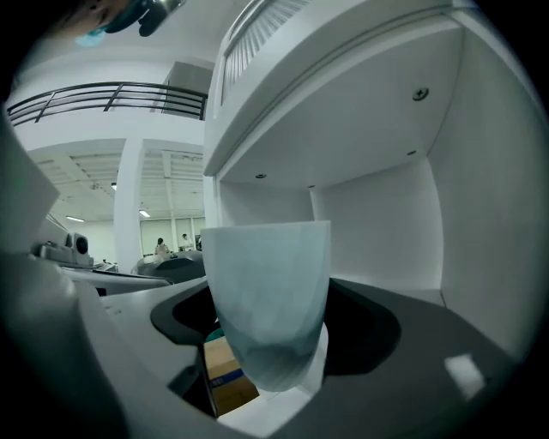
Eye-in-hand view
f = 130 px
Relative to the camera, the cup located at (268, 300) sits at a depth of 0.066 m.
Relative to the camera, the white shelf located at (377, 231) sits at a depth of 0.205 m.
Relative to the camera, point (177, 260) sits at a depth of 0.533 m.
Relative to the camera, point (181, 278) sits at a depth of 0.518 m.
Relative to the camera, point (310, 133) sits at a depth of 0.093 m.
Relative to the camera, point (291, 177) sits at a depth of 0.193 m.
